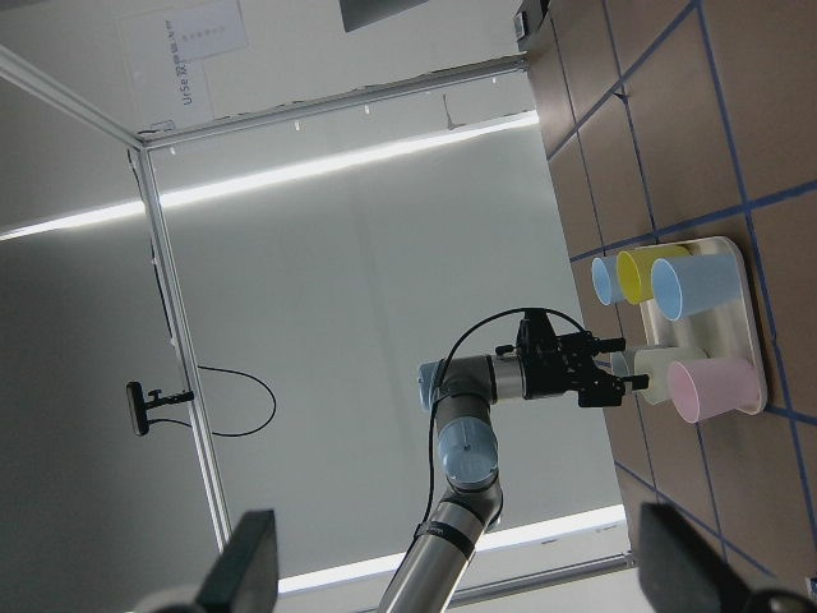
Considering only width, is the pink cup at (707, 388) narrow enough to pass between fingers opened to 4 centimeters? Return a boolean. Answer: false
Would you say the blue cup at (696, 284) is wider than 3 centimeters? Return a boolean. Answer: true
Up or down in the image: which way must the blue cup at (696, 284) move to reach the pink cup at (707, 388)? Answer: down
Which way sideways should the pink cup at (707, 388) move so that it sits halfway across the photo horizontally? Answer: left
